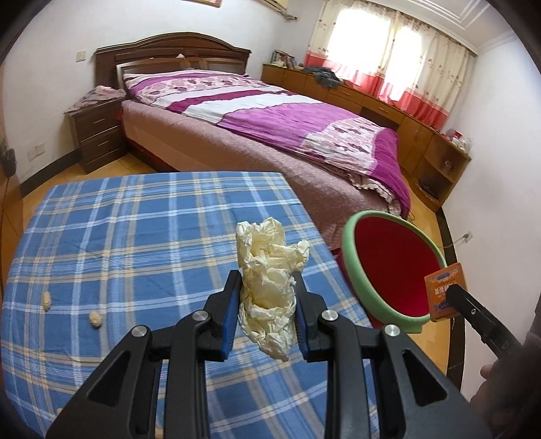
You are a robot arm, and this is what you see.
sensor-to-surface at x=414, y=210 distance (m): 1.717
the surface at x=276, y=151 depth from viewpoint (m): 0.795
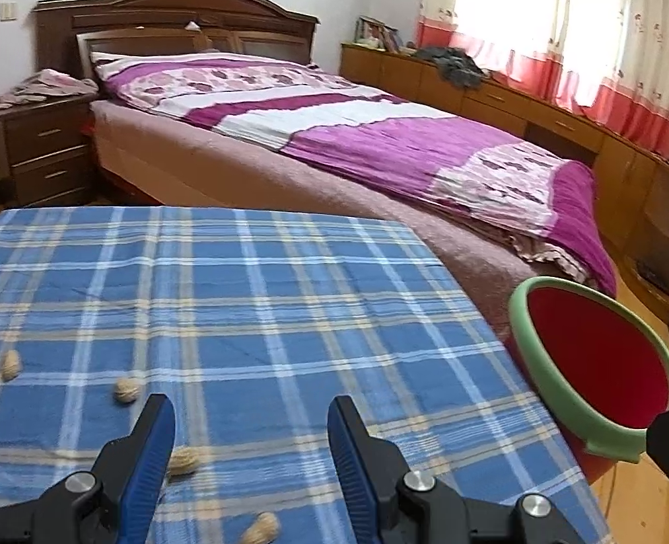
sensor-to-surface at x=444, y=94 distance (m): 2.974
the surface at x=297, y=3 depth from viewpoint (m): 2.606
